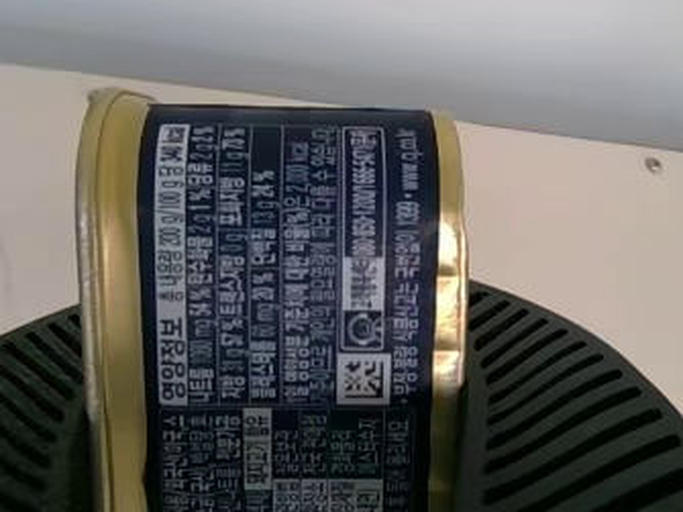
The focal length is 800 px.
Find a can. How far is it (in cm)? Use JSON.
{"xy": [292, 425], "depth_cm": 10.1}
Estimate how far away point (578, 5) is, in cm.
57.6
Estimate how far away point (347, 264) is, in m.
0.098
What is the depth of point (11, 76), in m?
0.489
